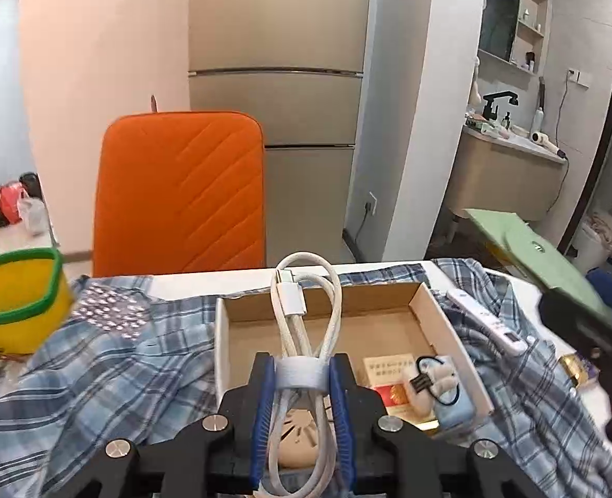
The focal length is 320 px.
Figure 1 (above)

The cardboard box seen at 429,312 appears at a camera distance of 35 cm.
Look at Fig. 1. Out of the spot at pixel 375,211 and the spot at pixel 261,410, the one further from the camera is the spot at pixel 375,211.
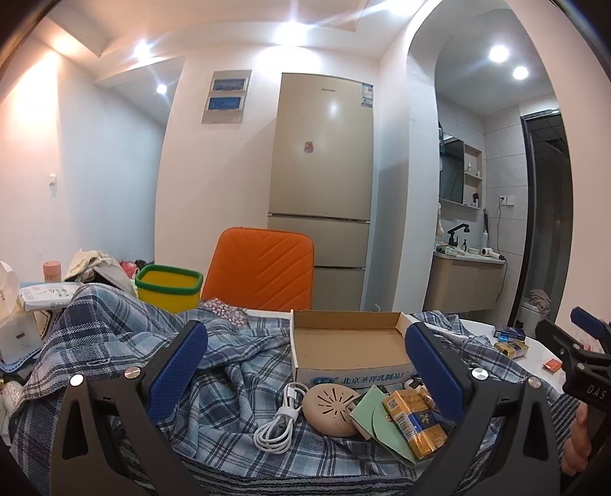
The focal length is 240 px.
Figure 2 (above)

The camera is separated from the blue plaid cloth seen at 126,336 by 14 cm.
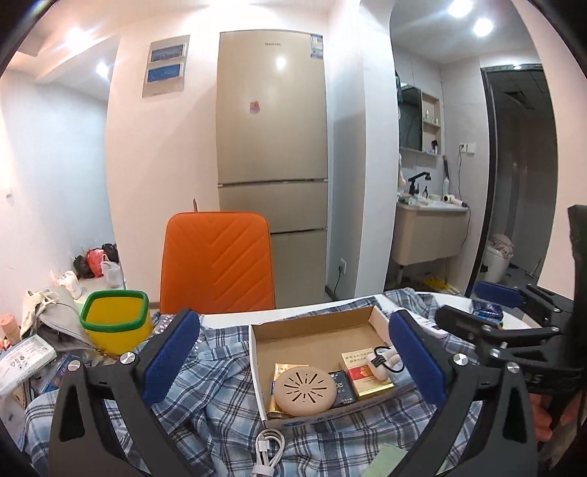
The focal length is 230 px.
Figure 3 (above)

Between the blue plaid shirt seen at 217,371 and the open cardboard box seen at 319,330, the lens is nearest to the blue plaid shirt.
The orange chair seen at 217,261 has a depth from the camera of 62 cm.
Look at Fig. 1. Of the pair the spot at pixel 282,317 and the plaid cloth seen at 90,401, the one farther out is the plaid cloth seen at 90,401.
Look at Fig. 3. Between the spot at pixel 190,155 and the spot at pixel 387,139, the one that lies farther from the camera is the spot at pixel 190,155.
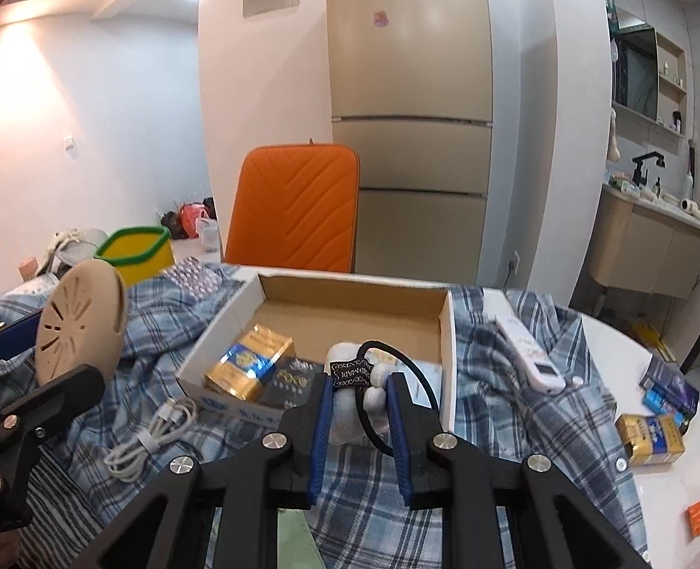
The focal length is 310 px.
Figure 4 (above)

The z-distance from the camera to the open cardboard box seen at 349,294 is 37 cm.
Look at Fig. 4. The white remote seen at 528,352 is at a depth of 27 cm.
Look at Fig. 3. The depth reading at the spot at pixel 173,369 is 8 cm.
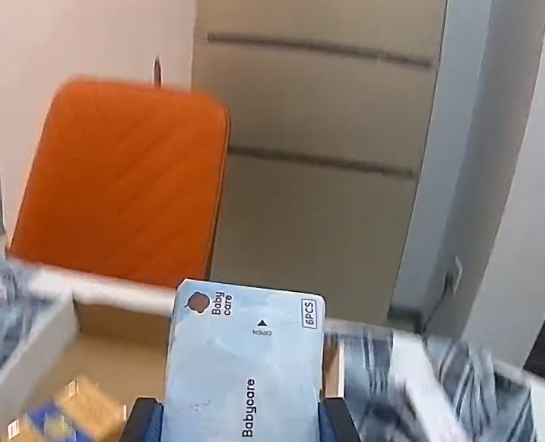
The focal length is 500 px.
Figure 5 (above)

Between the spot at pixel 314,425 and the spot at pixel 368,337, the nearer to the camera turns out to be the spot at pixel 314,425.
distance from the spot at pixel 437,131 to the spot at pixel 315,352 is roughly 152 cm
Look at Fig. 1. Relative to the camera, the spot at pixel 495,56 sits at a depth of 126 cm.
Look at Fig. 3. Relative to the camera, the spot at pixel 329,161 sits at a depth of 153 cm.
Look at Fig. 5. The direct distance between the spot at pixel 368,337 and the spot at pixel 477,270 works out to 90 cm.
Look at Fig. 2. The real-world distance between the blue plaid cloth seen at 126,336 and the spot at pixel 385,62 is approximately 215 cm.
